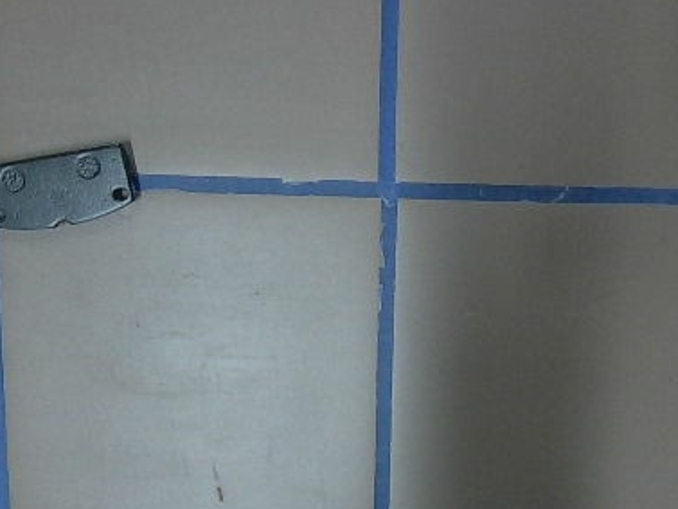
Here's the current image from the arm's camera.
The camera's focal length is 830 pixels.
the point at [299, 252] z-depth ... 20 inches
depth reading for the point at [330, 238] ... 20 inches
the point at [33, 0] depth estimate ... 20 inches
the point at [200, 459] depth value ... 21 inches
